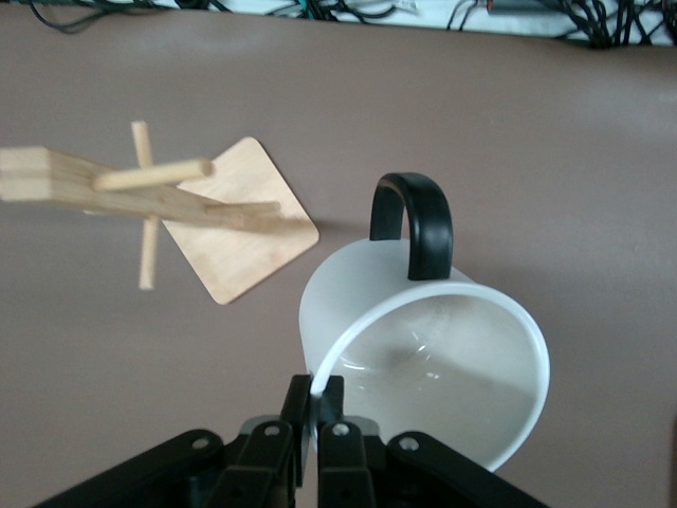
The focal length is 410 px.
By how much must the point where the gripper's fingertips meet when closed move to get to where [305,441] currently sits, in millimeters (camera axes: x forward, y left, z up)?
(-27, 2, 1)

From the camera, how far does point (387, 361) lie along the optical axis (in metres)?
0.230

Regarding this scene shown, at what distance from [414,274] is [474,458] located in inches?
3.41

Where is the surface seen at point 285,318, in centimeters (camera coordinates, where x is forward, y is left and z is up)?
(53.3, 7.4, -7.7)

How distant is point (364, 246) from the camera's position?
198 millimetres

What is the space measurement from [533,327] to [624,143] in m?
0.479

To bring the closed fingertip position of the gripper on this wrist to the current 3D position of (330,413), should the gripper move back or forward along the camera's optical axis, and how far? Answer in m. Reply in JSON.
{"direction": "back", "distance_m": 0.033}

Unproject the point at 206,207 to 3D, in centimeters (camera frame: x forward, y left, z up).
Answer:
(39.2, 12.9, 4.8)

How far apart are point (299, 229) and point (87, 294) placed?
0.990 ft

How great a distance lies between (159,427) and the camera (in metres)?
0.545

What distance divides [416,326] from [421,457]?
0.125 meters

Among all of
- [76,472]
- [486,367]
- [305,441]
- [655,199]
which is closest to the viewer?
[305,441]

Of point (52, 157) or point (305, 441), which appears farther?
point (52, 157)

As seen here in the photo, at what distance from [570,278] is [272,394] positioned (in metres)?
0.409

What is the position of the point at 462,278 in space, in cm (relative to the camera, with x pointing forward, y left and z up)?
(14.9, -4.4, -0.7)

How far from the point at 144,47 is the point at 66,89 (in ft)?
0.393

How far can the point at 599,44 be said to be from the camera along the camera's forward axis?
0.497m

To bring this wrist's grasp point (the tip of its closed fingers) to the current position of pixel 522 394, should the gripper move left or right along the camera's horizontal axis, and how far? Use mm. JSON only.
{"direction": "right", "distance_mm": 85}

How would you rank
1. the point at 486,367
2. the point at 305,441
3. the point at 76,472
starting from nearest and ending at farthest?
the point at 305,441 < the point at 486,367 < the point at 76,472

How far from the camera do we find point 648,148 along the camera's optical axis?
1.653 ft

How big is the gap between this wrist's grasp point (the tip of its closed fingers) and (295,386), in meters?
0.022

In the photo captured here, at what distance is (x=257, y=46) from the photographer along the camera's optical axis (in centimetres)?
52.5

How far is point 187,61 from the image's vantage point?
530mm

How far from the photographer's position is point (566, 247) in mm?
512

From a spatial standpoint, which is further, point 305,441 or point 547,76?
point 547,76

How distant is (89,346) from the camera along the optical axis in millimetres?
547

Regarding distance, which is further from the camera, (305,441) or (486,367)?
(486,367)
